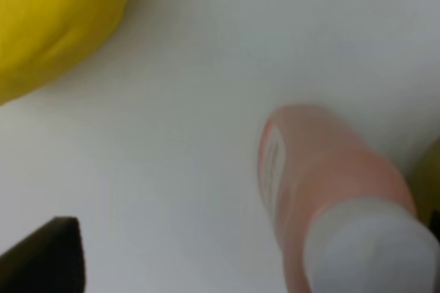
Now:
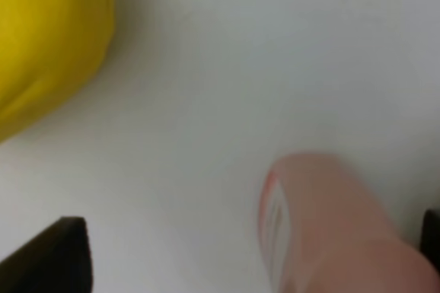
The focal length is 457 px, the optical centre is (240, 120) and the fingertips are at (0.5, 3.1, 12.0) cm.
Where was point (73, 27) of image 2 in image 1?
out of view
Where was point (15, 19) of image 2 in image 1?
out of view
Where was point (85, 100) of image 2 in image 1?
[100, 60]
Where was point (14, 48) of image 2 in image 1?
[53, 2]
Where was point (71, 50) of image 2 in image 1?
[96, 6]
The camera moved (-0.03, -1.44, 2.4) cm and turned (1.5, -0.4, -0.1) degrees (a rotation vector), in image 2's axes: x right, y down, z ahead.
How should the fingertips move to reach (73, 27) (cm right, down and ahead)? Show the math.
In image 1: out of view, so can't triangulate
Depth by eye: about 11.5 cm
Right of the camera = (x - centre x) * depth / focal length = (73 - 240) * 11.5 / 457 = -4.2 cm
Down from the camera = (y - centre y) * depth / focal length = (27 - 120) * 11.5 / 457 = -2.3 cm
From the fingertips = (right, down, depth) - fingertips = (-4.2, -2.3, 11.5) - (0.5, 3.1, 12.0) = (-4.7, -5.4, -0.5) cm
Between the fingers? no
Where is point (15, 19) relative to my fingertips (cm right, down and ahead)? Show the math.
In image 1: out of view, so can't triangulate
Depth by eye: about 10.7 cm
Right of the camera = (x - centre x) * depth / focal length = (15 - 240) * 10.7 / 457 = -5.3 cm
Down from the camera = (y - centre y) * depth / focal length = (19 - 120) * 10.7 / 457 = -2.4 cm
From the fingertips = (right, down, depth) - fingertips = (-5.3, -2.4, 10.7) - (0.5, 3.1, 12.0) = (-5.8, -5.5, -1.3) cm
Between the fingers? no
